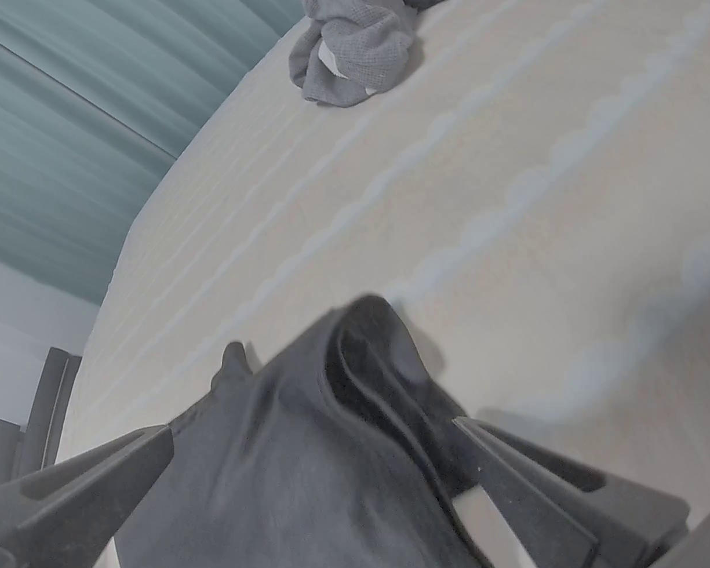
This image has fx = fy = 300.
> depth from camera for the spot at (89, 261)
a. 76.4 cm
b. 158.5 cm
b
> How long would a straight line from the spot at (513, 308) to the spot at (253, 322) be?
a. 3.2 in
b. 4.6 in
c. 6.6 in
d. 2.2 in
c
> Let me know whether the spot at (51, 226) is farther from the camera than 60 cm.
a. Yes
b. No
a
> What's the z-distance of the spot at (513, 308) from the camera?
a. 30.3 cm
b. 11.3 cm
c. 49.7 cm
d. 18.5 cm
b
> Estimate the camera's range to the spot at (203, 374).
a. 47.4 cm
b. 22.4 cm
b
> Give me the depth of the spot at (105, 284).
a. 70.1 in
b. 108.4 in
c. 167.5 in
a
